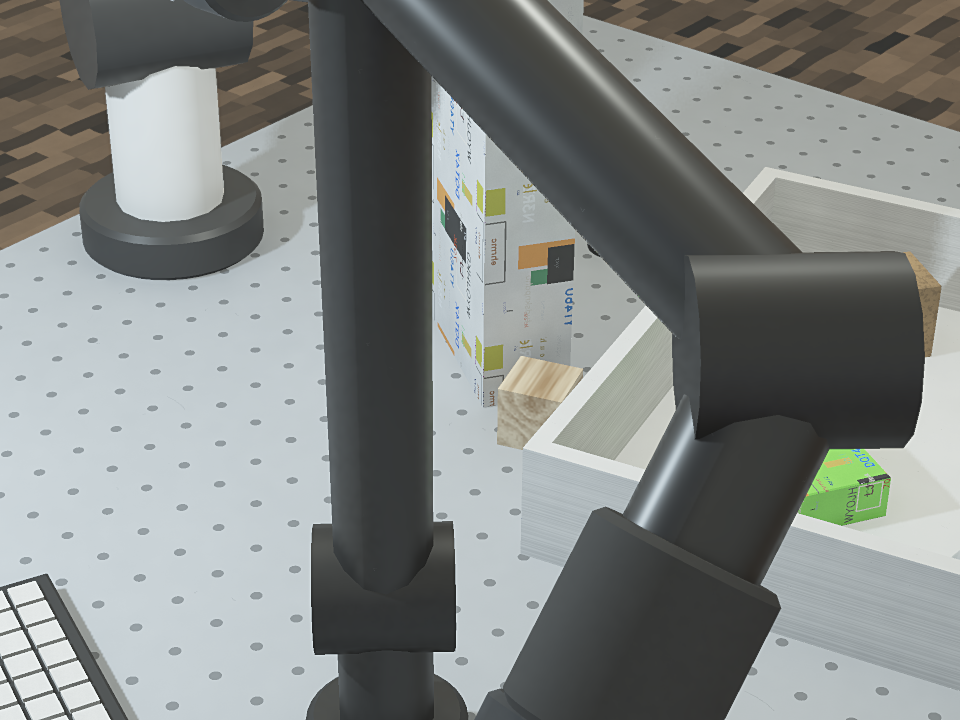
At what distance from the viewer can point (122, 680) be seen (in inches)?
41.88

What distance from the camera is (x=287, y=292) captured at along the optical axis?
4.646 ft

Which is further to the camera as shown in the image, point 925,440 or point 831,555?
point 925,440

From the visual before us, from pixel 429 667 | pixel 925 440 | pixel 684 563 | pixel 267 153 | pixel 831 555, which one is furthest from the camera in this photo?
pixel 267 153

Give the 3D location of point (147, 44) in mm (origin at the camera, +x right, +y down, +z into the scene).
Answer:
(-225, -213, 1343)

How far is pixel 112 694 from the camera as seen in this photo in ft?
3.395

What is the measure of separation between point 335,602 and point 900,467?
0.455 m

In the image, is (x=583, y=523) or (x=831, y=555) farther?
(x=583, y=523)

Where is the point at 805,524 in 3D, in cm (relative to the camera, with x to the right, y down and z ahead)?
(17.4, 8.8, 106.1)

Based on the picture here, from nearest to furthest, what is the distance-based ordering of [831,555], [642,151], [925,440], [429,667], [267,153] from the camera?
[642,151], [429,667], [831,555], [925,440], [267,153]

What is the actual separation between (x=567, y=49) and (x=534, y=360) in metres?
0.606

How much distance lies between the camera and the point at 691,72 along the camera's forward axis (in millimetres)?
1749

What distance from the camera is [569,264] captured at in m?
1.253

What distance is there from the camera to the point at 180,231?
1.419m

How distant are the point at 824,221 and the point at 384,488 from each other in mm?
621

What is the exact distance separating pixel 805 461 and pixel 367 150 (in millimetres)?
248

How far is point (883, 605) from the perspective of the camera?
105.7 centimetres

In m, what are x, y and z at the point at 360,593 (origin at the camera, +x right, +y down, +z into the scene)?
(-0.055, 0.108, 0.920)

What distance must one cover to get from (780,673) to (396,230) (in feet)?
1.322

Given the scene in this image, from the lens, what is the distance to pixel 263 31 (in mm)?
3572

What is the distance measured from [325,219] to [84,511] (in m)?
0.450

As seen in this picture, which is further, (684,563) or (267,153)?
(267,153)

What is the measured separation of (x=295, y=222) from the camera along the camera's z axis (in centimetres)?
150.6
